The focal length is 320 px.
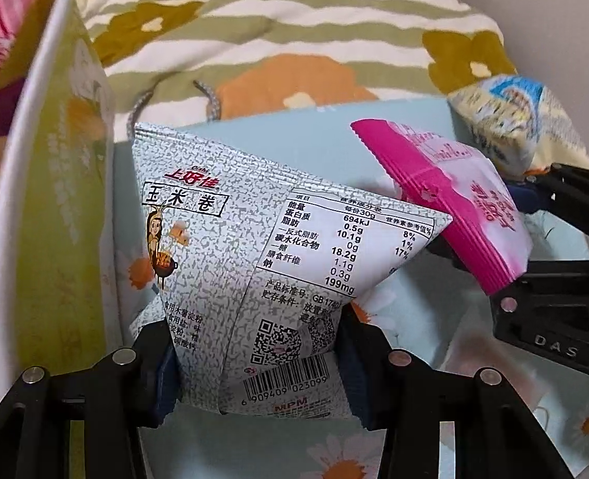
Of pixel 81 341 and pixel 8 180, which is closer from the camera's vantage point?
pixel 8 180

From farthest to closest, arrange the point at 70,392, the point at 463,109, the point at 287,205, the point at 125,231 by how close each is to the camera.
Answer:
the point at 463,109 → the point at 125,231 → the point at 287,205 → the point at 70,392

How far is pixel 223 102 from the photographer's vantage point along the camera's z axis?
457 millimetres

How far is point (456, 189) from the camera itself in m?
0.14

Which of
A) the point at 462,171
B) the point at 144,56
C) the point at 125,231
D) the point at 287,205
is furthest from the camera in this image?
the point at 144,56

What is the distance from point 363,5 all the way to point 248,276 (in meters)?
0.74

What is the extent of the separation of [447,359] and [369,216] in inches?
4.96

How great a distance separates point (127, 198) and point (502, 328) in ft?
0.78

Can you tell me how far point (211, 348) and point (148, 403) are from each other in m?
0.03

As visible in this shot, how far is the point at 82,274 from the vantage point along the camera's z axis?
0.415ft

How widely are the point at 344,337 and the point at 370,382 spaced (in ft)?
0.07

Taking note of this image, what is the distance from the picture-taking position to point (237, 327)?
3.45 inches

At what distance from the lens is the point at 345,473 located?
6.24 inches

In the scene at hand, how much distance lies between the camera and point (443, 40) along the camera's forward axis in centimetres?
54.7

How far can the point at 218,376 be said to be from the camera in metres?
0.09

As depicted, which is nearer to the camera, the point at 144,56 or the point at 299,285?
the point at 299,285

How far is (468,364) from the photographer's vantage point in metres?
0.16

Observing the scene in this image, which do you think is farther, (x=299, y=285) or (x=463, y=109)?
(x=463, y=109)

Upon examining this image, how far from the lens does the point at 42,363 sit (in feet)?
0.25

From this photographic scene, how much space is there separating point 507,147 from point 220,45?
1.654 ft

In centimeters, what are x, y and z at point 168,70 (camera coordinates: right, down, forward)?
(-21.0, -28.4, 45.8)

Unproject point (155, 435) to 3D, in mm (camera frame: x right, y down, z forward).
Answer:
(-81, 122, 156)

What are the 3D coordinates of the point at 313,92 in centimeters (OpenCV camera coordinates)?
(3.4, -23.1, 47.0)
